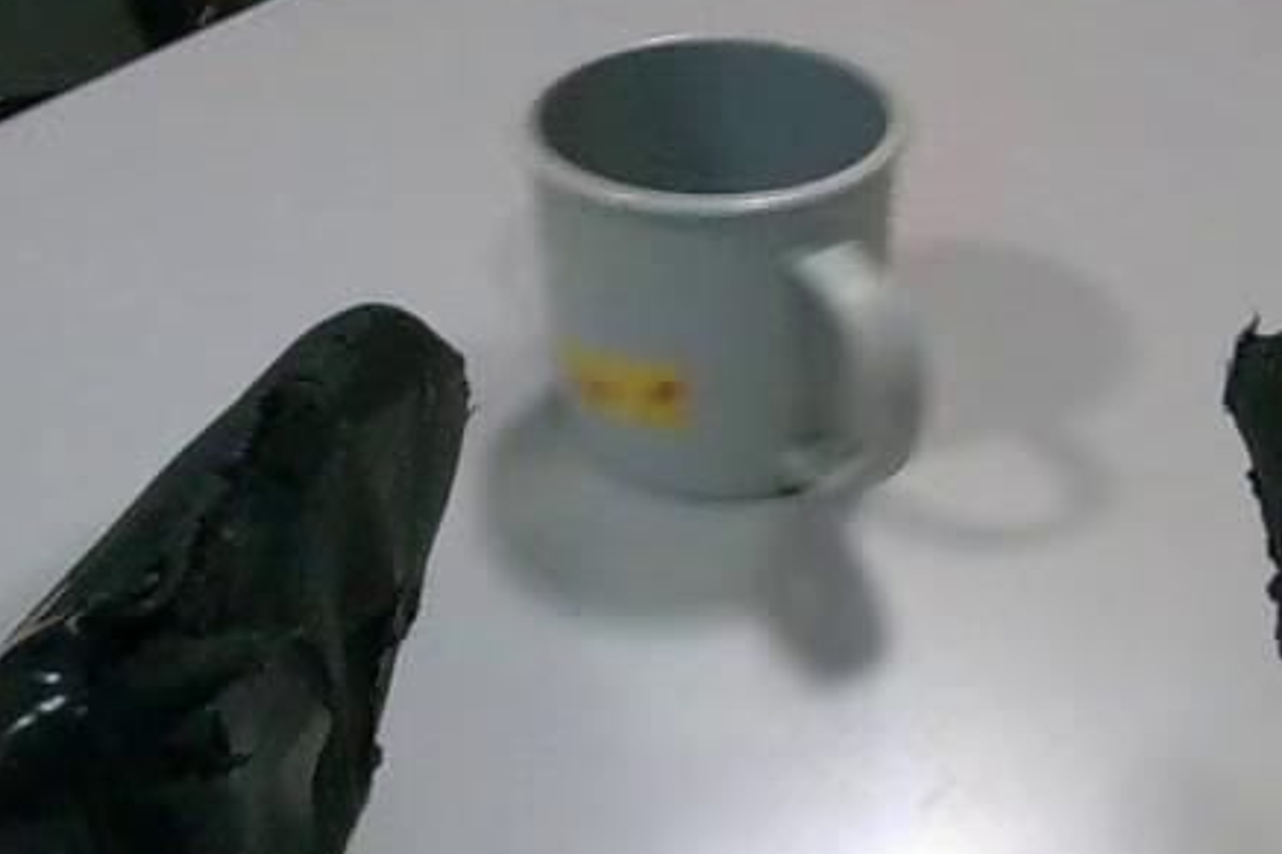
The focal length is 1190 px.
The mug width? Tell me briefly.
The mug: about 2.8 in.

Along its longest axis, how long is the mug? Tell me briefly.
Roughly 4.2 in at its longest.

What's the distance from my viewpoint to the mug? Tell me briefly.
8.8 in or so.

